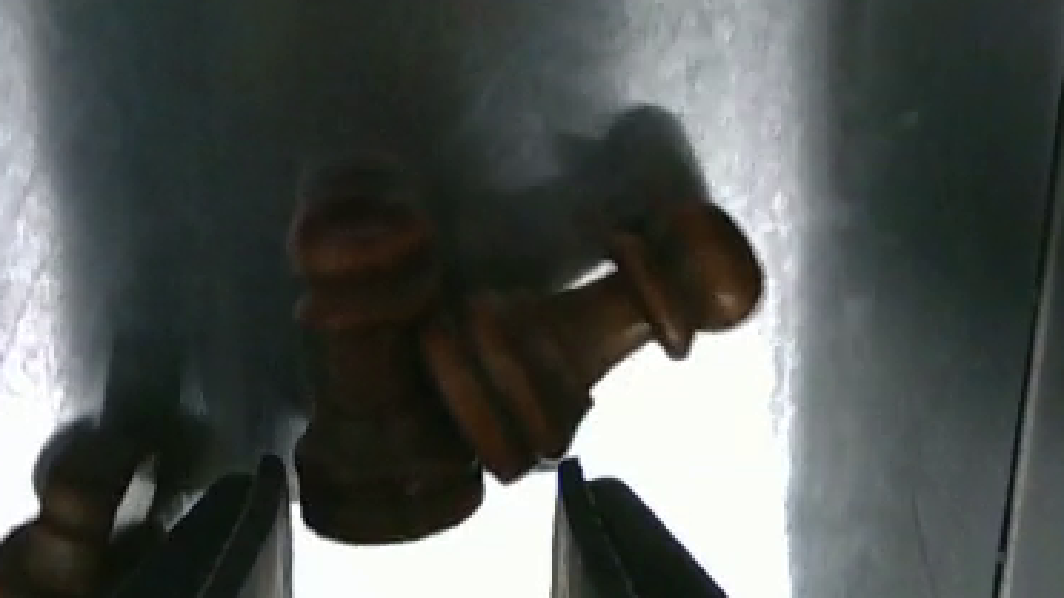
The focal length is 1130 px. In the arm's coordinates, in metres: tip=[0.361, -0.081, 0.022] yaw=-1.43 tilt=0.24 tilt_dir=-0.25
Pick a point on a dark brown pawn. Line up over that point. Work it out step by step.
Dark brown pawn: pixel (519, 361)
Where the gripper would land: (427, 534)
Gap right in the picture ~ 0.007 m
Gap up in the picture ~ 0.016 m
Picture right, in the arm's axes = (cos(yaw), sin(yaw)) = (cos(-1.43), sin(-1.43)) = (0.140, -0.990)
Picture up, in the arm's axes = (-sin(yaw), cos(yaw)) = (0.990, 0.140)
Move = gap right * picture right + gap up * picture up = 0.007 * (0.140, -0.990) + 0.016 * (0.990, 0.140) = (0.017, -0.005) m
Goal = tip + move = (0.361, -0.081) + (0.017, -0.005) = (0.378, -0.086) m
Length of the move = sqrt(0.017**2 + (-0.005)**2) = 0.018 m
Already lined up (within 0.02 m)? 0.018 < 0.02, so yes
